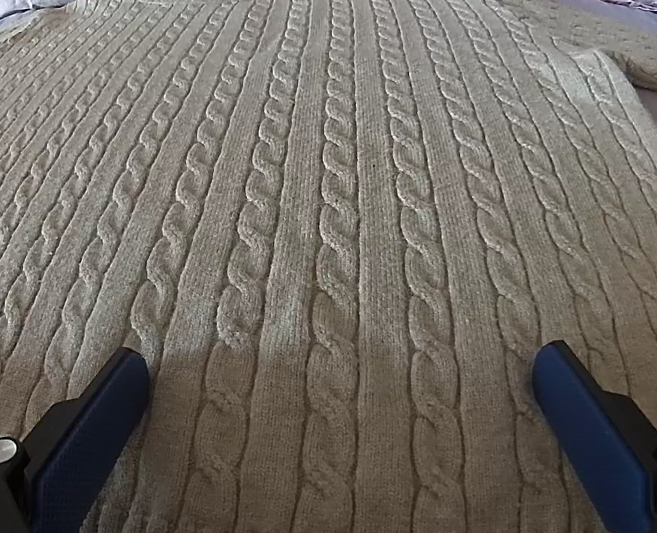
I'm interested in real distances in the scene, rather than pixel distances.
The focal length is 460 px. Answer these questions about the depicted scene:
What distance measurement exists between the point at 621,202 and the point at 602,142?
38 mm

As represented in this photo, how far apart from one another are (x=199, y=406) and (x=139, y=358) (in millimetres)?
19

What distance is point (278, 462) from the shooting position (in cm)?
9.6

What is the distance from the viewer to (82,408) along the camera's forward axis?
0.081m

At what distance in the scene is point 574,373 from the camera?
0.286 feet

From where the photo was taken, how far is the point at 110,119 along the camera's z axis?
194 mm

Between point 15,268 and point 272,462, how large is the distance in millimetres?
113

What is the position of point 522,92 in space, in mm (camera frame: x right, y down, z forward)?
(92, -81, 194)

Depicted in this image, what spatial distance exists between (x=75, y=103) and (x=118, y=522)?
0.695 feet

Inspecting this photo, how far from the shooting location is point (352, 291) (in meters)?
0.125

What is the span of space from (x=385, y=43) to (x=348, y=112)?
0.079 metres

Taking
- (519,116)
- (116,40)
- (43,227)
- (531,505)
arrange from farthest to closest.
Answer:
1. (116,40)
2. (519,116)
3. (43,227)
4. (531,505)

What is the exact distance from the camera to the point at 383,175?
15.7cm

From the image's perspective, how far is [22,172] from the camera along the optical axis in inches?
6.81

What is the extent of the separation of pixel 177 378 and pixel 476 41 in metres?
0.236

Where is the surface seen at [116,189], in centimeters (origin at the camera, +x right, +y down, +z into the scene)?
(-8.0, -2.8, 16.0)

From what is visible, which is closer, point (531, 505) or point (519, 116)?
point (531, 505)

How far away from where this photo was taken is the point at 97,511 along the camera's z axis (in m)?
0.088

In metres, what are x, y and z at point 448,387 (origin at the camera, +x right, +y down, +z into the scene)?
(0.028, 0.029, 0.105)

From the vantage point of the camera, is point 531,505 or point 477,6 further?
point 477,6

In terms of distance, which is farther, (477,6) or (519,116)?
(477,6)

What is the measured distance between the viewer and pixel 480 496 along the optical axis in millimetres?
88

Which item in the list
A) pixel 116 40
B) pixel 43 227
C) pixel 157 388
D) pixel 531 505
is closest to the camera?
pixel 531 505
